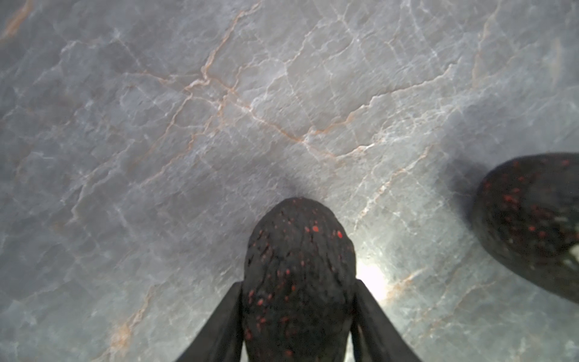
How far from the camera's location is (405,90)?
0.393 feet

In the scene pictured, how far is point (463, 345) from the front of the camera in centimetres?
12.8

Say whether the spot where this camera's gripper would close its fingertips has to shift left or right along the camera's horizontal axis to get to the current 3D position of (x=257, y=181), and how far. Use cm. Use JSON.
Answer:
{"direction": "left", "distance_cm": 1.9}

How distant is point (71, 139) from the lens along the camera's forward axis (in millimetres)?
116

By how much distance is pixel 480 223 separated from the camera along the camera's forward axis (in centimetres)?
10.3

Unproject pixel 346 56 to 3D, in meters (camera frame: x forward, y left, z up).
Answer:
(0.118, -0.032, 0.066)

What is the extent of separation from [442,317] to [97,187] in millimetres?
221

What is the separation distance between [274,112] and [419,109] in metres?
0.086

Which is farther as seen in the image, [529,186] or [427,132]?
[427,132]

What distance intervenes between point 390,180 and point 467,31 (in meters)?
0.093

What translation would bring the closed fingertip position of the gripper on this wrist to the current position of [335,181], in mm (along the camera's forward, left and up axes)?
(27, -27, 49)

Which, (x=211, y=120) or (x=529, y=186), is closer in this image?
(x=529, y=186)

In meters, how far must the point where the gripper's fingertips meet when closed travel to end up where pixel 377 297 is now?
0.064

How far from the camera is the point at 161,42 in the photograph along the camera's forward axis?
0.115m

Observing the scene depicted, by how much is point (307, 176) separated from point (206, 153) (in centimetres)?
6.1

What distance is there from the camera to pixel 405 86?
120 millimetres

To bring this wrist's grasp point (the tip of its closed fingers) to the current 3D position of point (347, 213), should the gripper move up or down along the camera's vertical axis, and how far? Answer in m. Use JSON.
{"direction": "up", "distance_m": 0.031}

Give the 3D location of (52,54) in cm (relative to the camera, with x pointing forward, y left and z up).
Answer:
(11.4, 13.5, 6.5)

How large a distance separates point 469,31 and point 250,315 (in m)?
0.181

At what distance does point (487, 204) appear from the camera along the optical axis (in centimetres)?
9.8

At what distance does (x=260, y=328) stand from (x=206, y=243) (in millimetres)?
65

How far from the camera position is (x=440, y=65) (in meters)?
0.120

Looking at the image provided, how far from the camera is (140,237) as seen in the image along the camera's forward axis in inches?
4.71

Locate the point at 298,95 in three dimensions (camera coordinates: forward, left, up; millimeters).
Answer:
(118, -4, 45)
